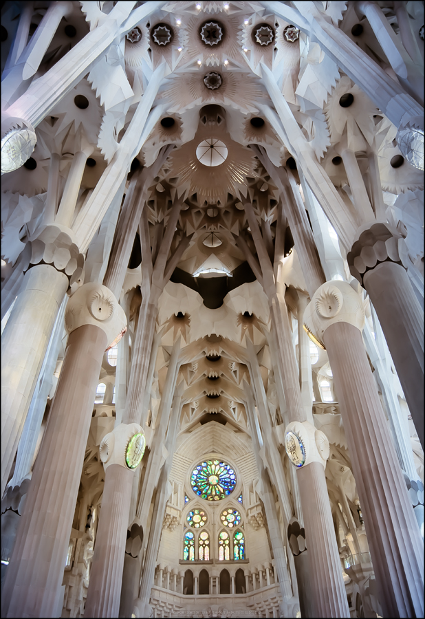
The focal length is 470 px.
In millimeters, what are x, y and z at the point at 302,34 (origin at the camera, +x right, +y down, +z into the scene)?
(2109, -6407, 10930)

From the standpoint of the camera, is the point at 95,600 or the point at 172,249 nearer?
the point at 95,600

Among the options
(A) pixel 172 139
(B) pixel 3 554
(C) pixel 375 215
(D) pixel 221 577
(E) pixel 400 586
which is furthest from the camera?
(D) pixel 221 577

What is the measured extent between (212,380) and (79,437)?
47.1 ft

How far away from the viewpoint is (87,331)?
8047 mm

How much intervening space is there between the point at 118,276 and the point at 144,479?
7.25 meters

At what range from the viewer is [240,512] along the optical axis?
844 inches

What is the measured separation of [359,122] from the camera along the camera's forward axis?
8945 mm

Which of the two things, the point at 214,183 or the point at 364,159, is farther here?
the point at 214,183

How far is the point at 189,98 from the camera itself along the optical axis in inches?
489

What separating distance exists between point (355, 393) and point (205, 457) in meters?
17.1

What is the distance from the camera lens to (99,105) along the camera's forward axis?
8.53 metres

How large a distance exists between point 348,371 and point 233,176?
32.2 ft

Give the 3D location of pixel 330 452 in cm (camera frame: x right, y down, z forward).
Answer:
(403, 487, 1600)

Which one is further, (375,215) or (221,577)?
(221,577)

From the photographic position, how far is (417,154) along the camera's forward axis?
5855 millimetres

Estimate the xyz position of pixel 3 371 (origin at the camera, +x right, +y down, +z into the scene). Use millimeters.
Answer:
(-2479, 739, 5566)

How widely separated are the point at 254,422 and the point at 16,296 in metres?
13.6

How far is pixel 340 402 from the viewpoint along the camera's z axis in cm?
761

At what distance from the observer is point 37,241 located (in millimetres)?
7020

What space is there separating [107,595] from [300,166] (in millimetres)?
8989

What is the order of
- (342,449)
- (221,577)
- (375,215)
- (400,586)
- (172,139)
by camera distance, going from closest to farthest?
(400,586)
(375,215)
(172,139)
(342,449)
(221,577)

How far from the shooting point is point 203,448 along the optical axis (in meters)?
23.4
